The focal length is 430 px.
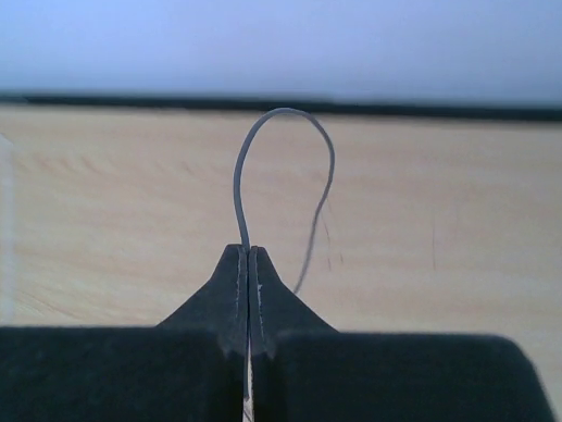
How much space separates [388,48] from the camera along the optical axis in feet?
1.360

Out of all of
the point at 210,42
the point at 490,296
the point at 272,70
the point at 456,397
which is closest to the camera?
the point at 456,397

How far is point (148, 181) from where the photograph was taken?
1.523 feet

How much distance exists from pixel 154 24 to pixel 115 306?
0.282 m

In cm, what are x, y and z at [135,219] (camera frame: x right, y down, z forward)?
(-15.6, 0.9, 45.1)

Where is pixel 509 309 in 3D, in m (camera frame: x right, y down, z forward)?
(0.209, 0.090, 0.394)

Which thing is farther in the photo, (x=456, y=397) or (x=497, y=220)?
(x=497, y=220)

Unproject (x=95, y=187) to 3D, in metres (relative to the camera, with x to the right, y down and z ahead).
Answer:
(-0.207, -0.026, 0.466)

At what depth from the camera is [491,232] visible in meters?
0.419

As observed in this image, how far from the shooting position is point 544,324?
0.388 meters

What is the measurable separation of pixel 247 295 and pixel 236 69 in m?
0.410

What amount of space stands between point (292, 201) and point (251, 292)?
348mm

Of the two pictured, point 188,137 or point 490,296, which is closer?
point 490,296

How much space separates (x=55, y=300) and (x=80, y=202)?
4.23 inches

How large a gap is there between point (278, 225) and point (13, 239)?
0.293 metres

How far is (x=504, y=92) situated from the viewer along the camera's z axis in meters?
0.474

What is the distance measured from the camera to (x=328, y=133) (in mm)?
467

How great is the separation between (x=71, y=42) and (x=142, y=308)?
11.49 inches

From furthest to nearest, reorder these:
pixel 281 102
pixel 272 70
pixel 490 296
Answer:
pixel 281 102 > pixel 272 70 > pixel 490 296

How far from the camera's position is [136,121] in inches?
19.31

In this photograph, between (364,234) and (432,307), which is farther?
(364,234)

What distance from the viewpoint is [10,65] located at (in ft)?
1.611

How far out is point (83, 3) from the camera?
15.18 inches
